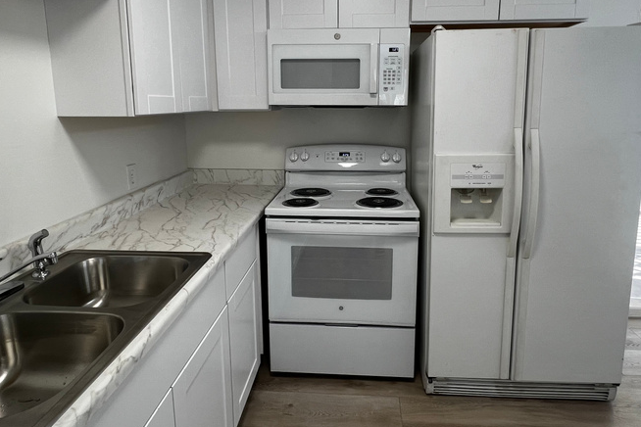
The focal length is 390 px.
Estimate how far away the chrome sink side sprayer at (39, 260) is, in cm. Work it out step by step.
Edge pixels: (38, 231), (45, 277)
True span ≈ 15.2 cm
Apparent span = √((45 - 38)² + (277 - 231)²) = 47 px
Depth = focal length · true span / apparent span = 390 · 15.2 / 47 = 126.1 cm
